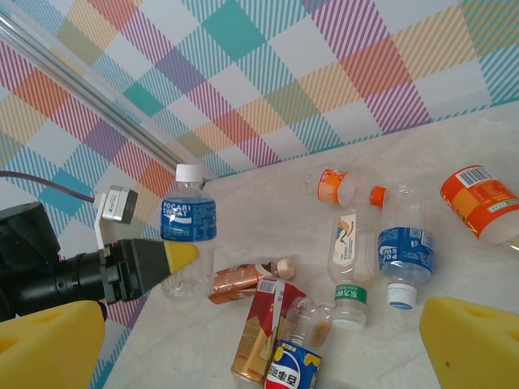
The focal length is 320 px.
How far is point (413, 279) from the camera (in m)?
0.369
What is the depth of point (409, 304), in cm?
35.5
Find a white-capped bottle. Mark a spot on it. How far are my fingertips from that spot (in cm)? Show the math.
Where the fingertips would meet: at (260, 315), depth ~ 9.3 cm
White-capped bottle: at (406, 238), depth ~ 37.7 cm
Ahead = object depth - fingertip depth = 37.7 - 9.3 = 28.4 cm
Right of the fingertips ~ 17.8 cm
Down from the fingertips ~ 1.6 cm
Distance = sqrt(ahead**2 + right**2 + down**2) = sqrt(28.4**2 + 17.8**2 + 1.6**2) = 33.6 cm
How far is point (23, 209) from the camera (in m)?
0.334
